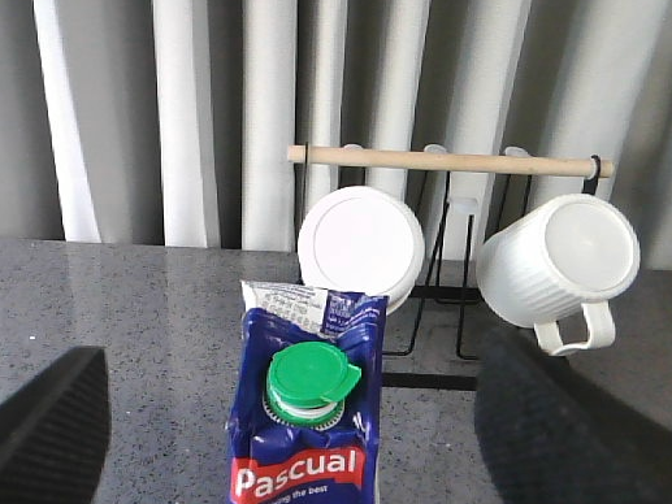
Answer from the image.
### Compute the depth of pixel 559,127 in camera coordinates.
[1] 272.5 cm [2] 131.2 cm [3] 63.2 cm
3

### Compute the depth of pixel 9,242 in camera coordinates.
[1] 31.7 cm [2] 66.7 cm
2

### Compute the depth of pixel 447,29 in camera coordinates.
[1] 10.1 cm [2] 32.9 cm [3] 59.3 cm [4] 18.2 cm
3

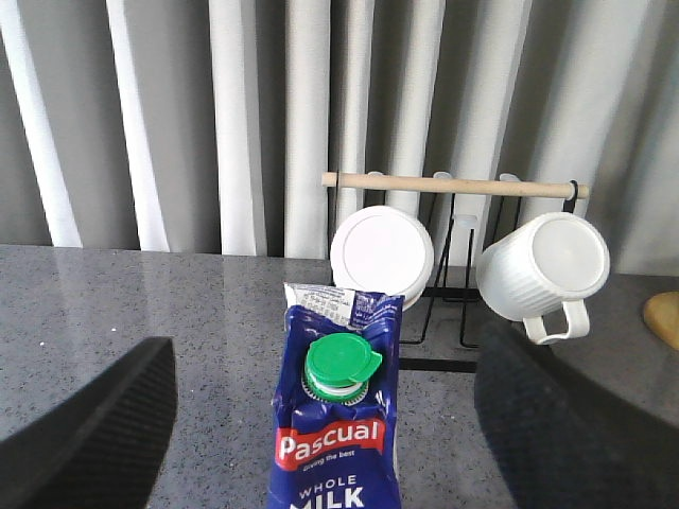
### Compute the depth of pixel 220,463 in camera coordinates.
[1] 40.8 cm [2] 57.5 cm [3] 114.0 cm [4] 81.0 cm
1

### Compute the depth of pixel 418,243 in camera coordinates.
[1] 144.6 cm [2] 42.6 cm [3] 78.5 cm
2

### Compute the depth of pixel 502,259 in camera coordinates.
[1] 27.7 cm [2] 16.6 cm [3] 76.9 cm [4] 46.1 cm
4

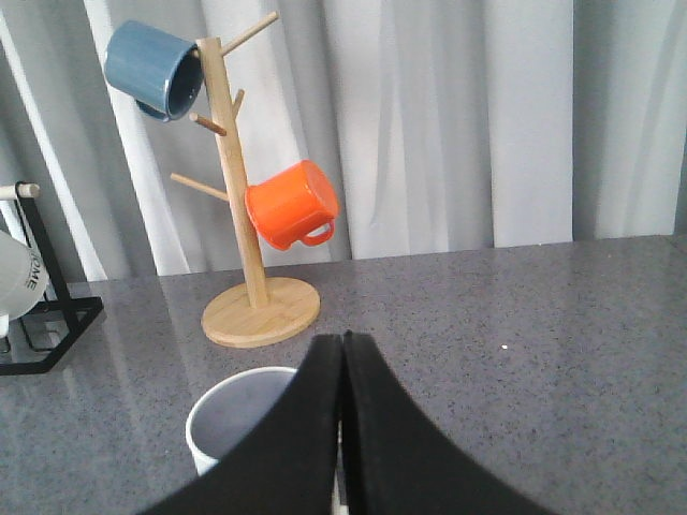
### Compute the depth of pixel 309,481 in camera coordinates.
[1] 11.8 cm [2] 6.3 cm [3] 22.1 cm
2

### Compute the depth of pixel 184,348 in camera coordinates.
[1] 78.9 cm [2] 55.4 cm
2

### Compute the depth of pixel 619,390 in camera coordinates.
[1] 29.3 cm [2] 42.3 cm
2

